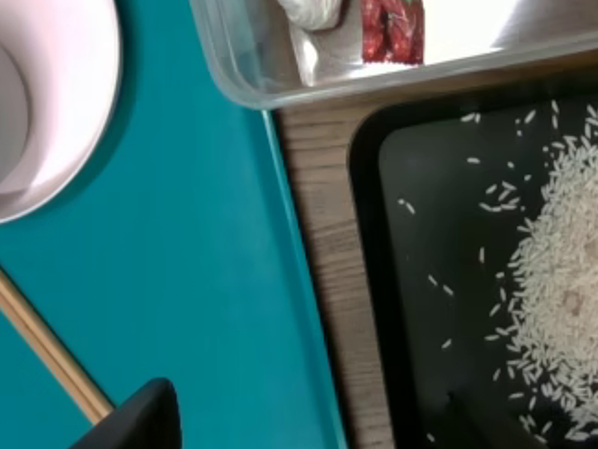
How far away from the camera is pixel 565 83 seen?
10.57 inches

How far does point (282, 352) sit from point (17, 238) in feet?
0.55

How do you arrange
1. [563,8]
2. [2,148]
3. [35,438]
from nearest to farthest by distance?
[563,8] < [2,148] < [35,438]

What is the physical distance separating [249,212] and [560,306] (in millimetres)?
160

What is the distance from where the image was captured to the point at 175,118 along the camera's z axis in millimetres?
317

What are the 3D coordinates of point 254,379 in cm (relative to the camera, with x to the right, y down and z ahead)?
(-2.4, 8.3, 32.5)

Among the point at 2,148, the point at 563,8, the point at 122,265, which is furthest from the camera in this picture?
the point at 122,265

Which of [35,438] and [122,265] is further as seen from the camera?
[35,438]

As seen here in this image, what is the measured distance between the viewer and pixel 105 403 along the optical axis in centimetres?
34.4

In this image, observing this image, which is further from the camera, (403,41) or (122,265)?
(122,265)

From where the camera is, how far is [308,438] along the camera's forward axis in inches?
12.71

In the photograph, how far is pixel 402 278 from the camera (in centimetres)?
30.2

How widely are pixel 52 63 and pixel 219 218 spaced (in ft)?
0.41

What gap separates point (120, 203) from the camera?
12.97 inches

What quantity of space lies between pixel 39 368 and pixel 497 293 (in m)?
0.26

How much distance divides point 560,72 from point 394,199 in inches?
3.79

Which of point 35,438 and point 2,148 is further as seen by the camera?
point 35,438

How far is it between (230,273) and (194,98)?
0.310 feet

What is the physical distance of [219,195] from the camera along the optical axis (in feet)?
1.04

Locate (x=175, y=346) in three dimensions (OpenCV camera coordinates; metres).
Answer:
(-0.068, 0.067, 0.333)

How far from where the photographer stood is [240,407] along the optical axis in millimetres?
329

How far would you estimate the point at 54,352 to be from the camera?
1.126ft

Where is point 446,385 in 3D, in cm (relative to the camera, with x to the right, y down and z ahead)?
(7.4, 8.1, 30.4)
